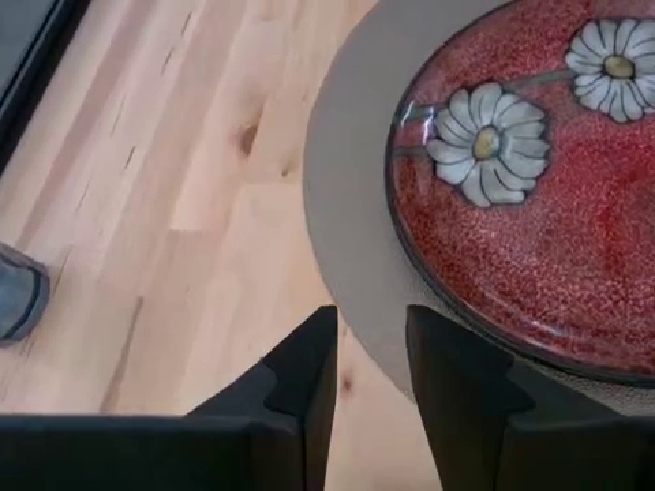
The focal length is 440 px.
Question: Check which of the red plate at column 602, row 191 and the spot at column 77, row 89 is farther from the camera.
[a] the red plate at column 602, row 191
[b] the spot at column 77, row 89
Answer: b

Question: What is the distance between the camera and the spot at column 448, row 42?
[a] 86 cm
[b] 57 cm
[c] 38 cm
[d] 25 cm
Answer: d

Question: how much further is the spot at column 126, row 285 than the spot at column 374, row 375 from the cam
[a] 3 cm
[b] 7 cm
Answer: b

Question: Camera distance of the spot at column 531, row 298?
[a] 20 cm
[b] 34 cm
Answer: a

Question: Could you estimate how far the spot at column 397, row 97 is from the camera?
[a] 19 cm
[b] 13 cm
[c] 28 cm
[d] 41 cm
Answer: c

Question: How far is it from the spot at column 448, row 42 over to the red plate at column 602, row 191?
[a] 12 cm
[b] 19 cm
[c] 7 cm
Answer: a

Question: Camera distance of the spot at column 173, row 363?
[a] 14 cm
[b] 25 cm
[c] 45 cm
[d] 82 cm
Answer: b

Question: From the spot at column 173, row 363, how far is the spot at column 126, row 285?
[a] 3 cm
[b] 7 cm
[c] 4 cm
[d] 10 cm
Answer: b

